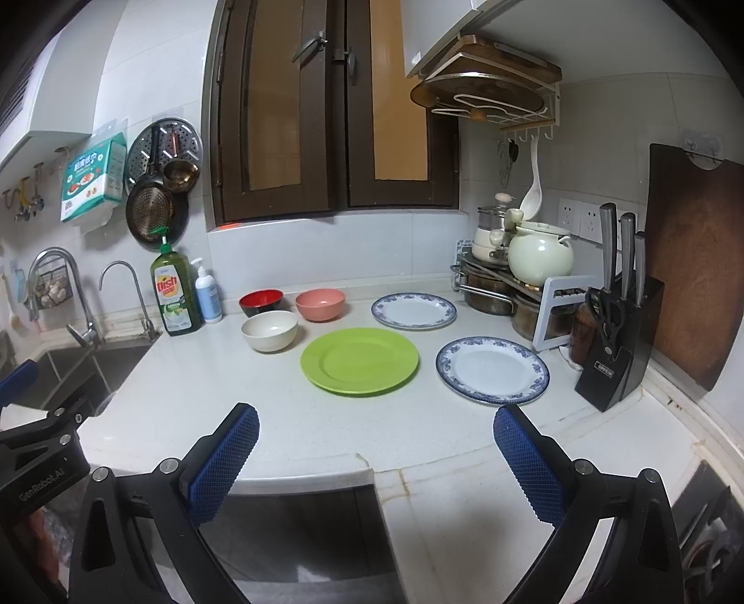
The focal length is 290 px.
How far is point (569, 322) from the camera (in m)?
0.520
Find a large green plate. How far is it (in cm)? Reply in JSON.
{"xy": [360, 359], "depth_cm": 52.1}
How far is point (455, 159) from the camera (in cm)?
75.3
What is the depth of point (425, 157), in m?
0.750
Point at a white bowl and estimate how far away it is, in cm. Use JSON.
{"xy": [262, 328], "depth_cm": 60.0}
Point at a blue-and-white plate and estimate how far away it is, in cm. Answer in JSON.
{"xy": [489, 370], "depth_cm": 48.2}
